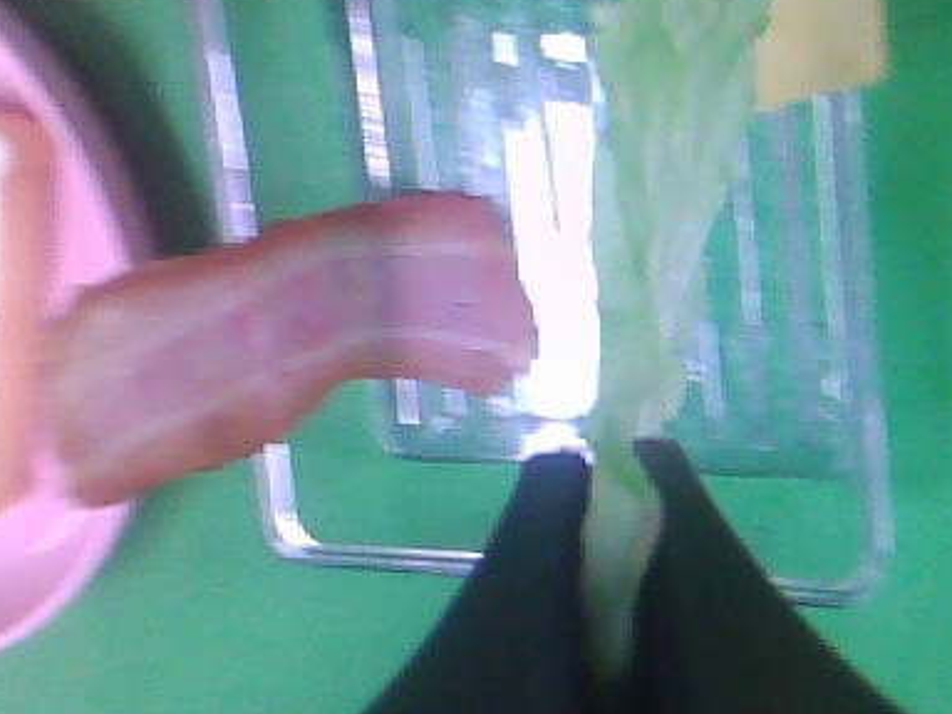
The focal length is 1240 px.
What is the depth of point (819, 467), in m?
0.29
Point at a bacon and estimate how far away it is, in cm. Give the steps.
Position in the image: (187, 360)
Edges: (50, 405), (514, 270)
Apparent size = sqrt((514 - 50)^2 + (405 - 270)^2) = 483 px
Physical size ≈ 10.7 cm
Distance = focal length * physical size / apparent size = 1240 * 10.7 / 483 = 27.5 cm
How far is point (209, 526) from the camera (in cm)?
33.7
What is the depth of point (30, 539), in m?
0.34
